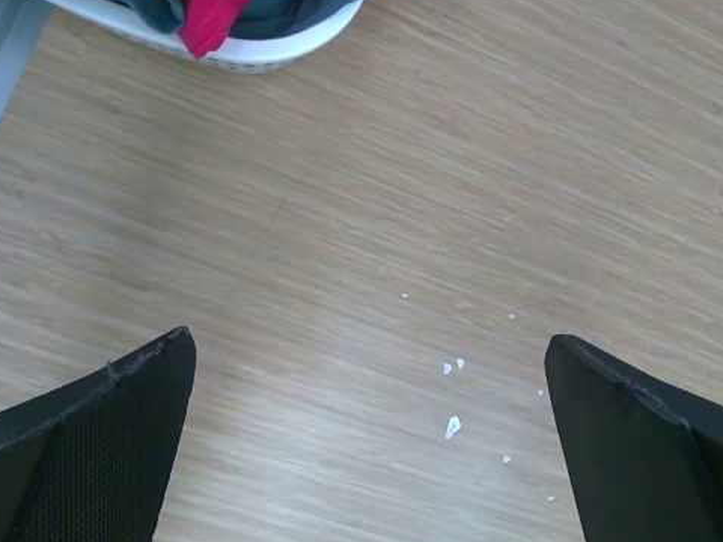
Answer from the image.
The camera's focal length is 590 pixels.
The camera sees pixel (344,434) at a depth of 0.396 m.
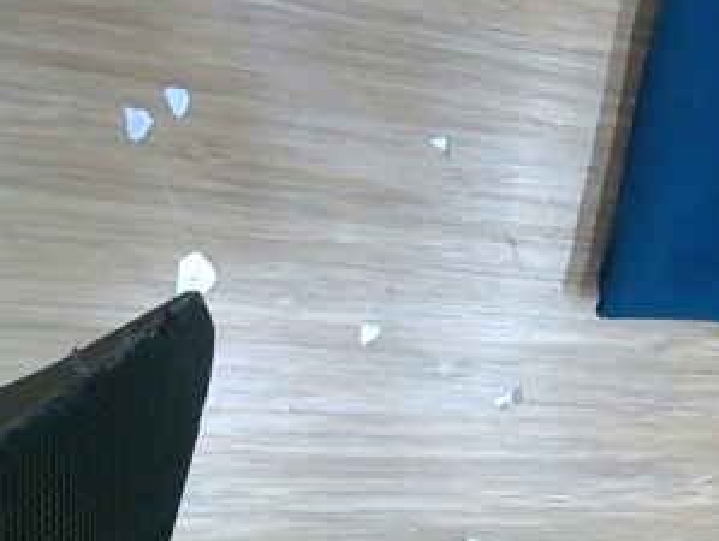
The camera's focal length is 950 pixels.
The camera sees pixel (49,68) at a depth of 0.223 m.
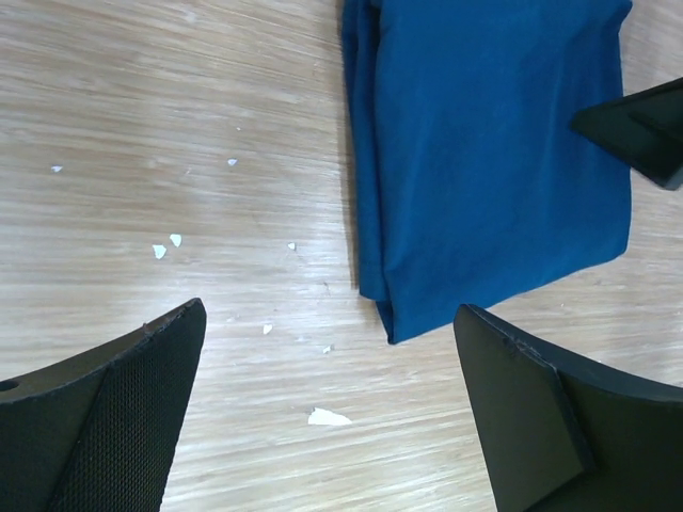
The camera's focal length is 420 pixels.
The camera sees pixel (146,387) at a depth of 0.102 m.
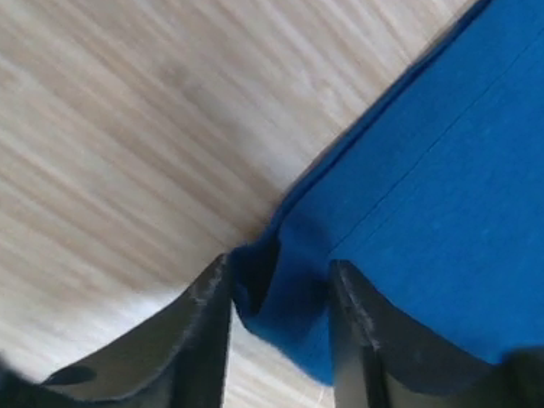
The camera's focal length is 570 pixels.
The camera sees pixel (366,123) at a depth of 0.151 m.
